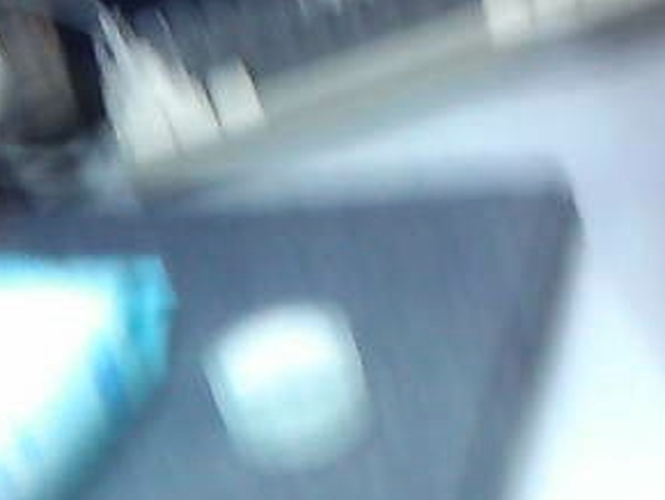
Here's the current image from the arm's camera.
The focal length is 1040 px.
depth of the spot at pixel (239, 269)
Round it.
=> 39 cm
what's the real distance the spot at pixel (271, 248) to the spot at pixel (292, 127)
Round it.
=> 15 cm
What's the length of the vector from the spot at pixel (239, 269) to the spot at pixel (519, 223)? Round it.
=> 10 cm
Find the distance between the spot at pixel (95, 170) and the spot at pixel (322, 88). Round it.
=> 13 cm
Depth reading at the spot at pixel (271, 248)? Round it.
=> 40 cm
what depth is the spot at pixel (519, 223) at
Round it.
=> 37 cm
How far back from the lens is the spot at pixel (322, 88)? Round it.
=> 53 cm
